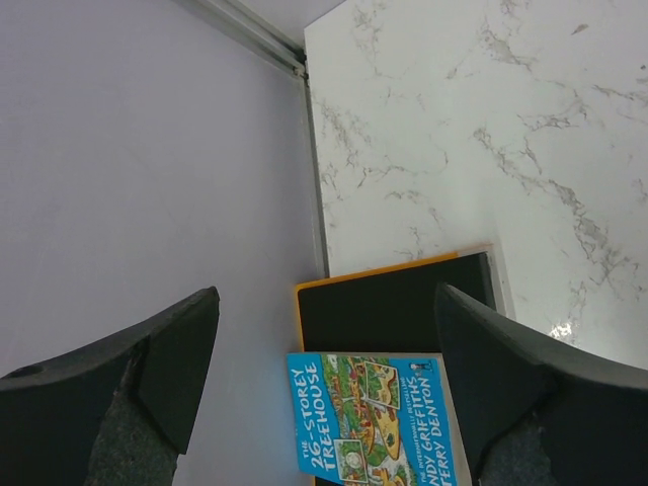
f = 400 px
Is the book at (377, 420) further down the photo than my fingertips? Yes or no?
yes
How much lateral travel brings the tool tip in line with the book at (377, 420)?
right 4.6 cm
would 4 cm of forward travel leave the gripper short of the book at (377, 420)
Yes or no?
no
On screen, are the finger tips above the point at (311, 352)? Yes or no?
yes
